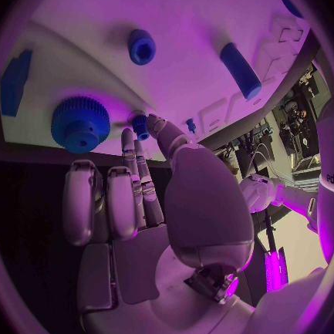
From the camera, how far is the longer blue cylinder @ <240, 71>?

5.3 cm

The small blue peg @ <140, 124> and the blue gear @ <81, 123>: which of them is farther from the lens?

The small blue peg

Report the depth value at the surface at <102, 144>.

13.3 cm

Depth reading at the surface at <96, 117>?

7.7 cm

